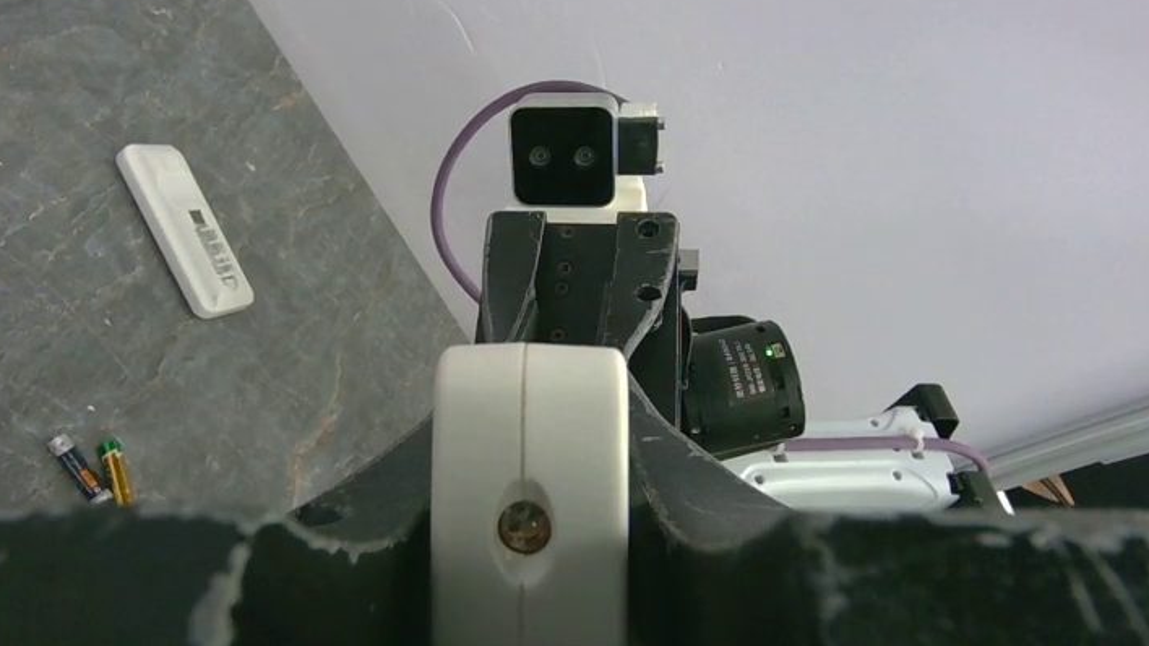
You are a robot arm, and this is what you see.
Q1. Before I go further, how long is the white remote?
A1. 13.3 centimeters

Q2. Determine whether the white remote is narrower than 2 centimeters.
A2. no

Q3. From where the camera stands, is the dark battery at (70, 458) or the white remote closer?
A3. the dark battery

